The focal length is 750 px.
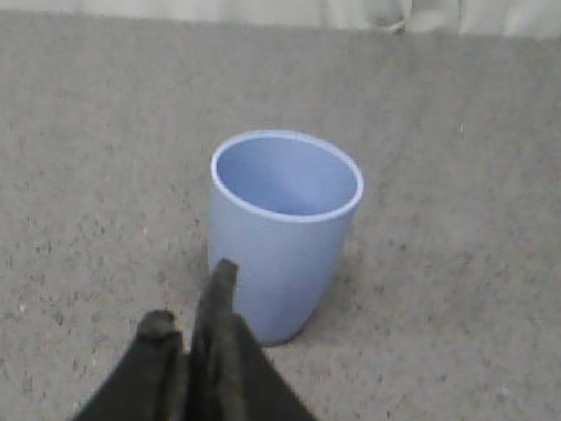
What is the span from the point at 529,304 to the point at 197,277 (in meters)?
0.209

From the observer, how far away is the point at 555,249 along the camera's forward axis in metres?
0.547

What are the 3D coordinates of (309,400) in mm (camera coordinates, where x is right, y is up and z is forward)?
(15, -101, 409)

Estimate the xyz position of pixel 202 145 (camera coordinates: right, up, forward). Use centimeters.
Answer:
(-6.1, 5.1, 58.7)

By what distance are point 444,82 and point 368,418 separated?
0.417m

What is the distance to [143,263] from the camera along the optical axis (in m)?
0.470

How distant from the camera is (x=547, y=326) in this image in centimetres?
48.4

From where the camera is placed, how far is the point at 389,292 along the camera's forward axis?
1.591 ft

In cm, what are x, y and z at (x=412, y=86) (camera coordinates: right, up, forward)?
(12.2, 11.5, 71.7)

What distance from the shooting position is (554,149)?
65.8 centimetres

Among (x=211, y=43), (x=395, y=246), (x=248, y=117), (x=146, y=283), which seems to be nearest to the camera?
(x=146, y=283)

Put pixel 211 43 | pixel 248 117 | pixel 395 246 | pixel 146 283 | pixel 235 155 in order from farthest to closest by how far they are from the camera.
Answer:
pixel 211 43, pixel 248 117, pixel 395 246, pixel 146 283, pixel 235 155

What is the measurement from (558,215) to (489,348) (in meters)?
0.165

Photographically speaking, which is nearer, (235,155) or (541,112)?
(235,155)

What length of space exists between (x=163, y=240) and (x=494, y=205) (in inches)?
9.91

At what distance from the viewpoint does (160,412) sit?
90mm

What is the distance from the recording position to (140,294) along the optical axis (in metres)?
0.448

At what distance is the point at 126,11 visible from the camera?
2.489ft

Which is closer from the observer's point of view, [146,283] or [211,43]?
[146,283]

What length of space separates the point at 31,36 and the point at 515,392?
1.703 ft

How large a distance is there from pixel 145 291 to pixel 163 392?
0.362m

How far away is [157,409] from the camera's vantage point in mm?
90
